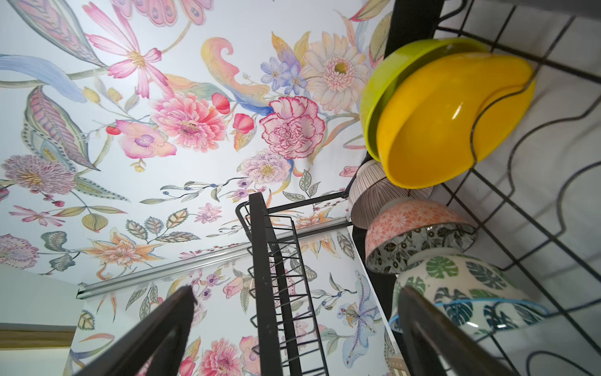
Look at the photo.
Centering the claw on the lime green plastic bowl at <420, 52> means moving it 97 millimeters right and 96 millimeters up.
Depth aside, aligning with the orange-yellow bowl at <447, 101> needs a move of 136 millimeters right and 62 millimeters up.
The axial distance from the jaws to the orange-yellow bowl at <447, 101> is 127 millimeters.
